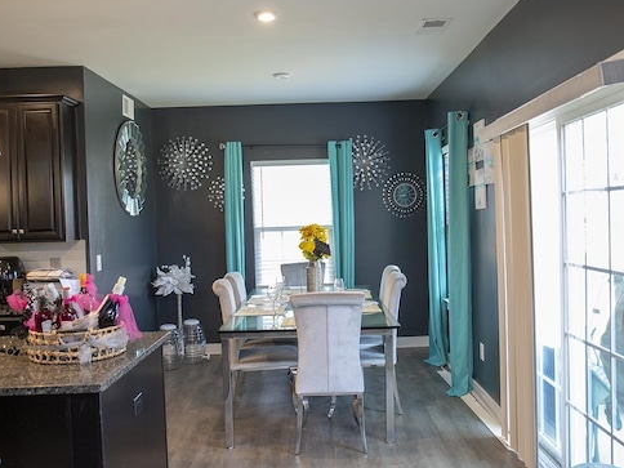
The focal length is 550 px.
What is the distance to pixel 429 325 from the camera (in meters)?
5.39

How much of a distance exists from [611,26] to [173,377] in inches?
177

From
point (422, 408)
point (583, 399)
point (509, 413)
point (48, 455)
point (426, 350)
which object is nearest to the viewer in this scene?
point (48, 455)

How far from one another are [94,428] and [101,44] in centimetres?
277

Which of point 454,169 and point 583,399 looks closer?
point 583,399

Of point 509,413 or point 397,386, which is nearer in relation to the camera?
point 509,413

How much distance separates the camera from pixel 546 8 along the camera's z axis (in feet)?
9.14

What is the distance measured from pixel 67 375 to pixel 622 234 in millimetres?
2289

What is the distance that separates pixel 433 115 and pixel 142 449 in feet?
14.3

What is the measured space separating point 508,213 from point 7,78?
390 centimetres

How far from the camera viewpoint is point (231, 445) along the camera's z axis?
11.6ft

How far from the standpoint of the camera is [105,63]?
4.30 metres

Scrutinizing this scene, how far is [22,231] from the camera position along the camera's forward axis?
4.16 meters

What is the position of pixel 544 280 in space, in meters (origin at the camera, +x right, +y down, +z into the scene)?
(1.37, 0.27, 3.17)

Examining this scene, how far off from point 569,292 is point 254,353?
2129 millimetres

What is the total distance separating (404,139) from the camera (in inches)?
236

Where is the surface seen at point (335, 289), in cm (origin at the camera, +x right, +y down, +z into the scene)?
(21, 47, 468)

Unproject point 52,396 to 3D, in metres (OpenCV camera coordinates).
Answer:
(-0.94, 0.59, 2.04)

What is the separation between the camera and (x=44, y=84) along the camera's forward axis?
4.38m

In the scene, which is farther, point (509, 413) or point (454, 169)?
point (454, 169)

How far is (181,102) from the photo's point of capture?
19.1ft

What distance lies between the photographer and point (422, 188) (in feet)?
19.7

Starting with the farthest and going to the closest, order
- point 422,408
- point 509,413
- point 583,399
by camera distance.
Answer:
point 422,408 → point 509,413 → point 583,399
